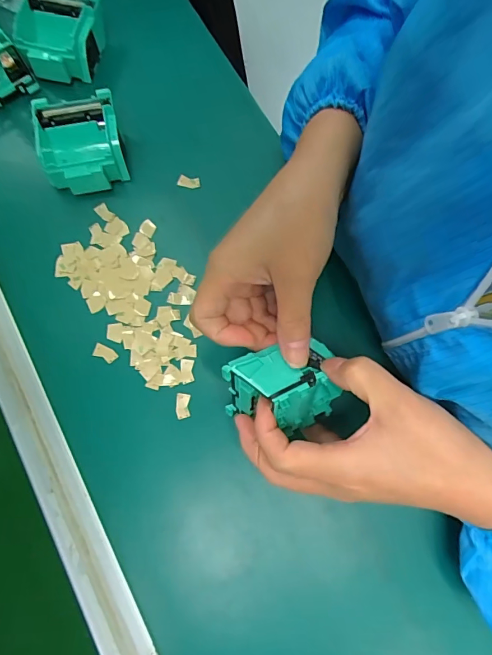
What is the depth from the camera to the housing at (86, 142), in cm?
38.6
